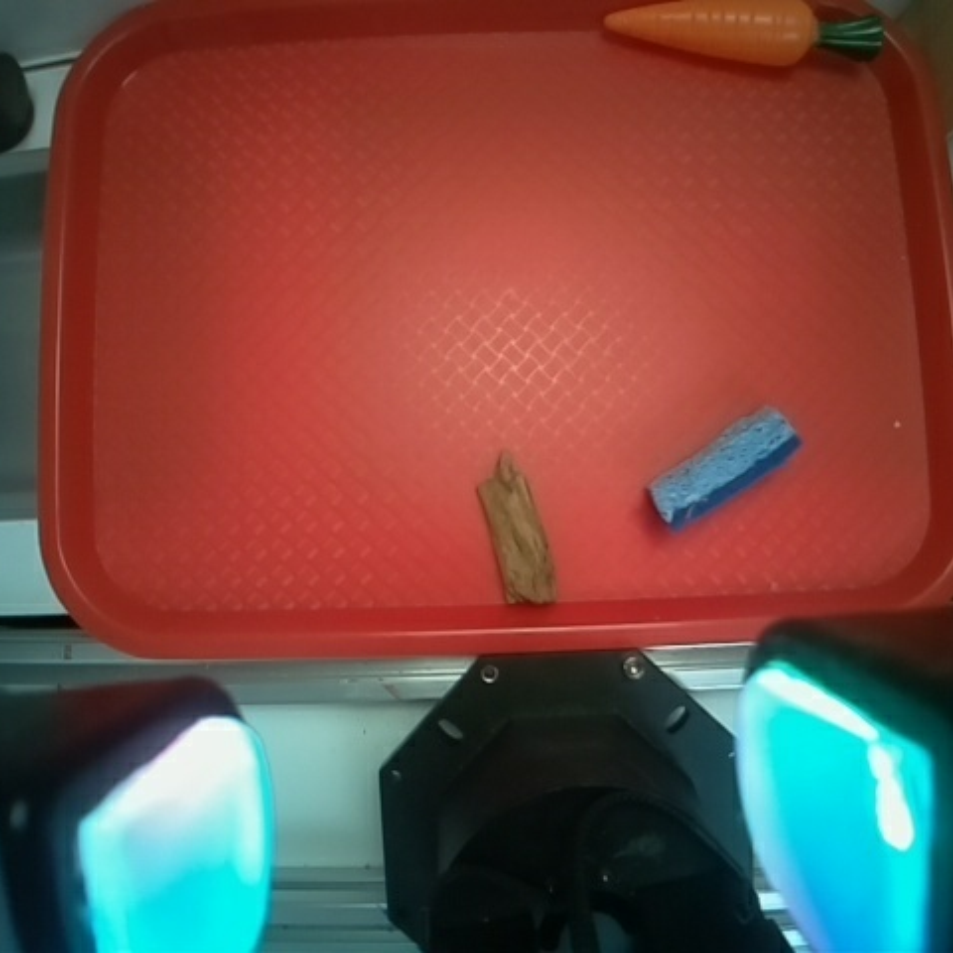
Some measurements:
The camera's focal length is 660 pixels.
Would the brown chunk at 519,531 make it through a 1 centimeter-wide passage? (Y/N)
N.
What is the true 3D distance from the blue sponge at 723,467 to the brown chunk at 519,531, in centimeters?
9.0 centimeters.
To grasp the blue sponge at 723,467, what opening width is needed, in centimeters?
2.4 centimeters.
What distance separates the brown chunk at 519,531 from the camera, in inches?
11.0 inches.
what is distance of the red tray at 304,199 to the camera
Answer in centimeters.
29.3 centimeters.
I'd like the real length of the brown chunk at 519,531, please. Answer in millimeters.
64 millimeters.
